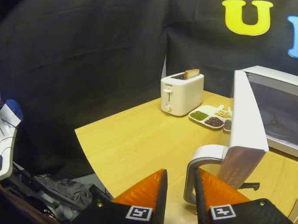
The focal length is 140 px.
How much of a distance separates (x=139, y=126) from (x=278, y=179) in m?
0.510

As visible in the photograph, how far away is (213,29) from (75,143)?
1.321 m

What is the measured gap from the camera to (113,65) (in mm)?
910

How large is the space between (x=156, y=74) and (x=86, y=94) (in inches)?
22.66

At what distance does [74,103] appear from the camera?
0.867 meters

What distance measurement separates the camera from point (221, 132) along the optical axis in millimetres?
466

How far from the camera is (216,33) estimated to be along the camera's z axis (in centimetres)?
71.0

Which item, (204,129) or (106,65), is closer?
(204,129)

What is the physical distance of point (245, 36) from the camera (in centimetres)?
56.9

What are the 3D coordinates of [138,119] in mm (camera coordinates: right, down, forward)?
(-44, 38, 599)

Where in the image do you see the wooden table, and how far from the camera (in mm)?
[133,143], 451 mm

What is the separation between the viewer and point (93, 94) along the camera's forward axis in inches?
36.22

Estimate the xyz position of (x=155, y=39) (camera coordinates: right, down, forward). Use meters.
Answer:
(0.021, -0.626, 0.960)

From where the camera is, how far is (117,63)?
91.7cm

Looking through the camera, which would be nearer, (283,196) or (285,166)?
(283,196)

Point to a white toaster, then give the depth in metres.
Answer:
(181, 93), 0.549 metres

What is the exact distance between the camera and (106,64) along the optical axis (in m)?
0.879

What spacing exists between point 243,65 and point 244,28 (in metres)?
0.269

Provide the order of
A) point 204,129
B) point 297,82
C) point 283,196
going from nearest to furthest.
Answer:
point 283,196 → point 297,82 → point 204,129
